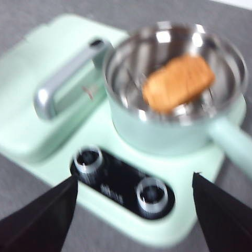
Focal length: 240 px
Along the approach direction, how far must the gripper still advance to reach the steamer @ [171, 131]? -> 0.117 m
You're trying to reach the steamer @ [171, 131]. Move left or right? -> right
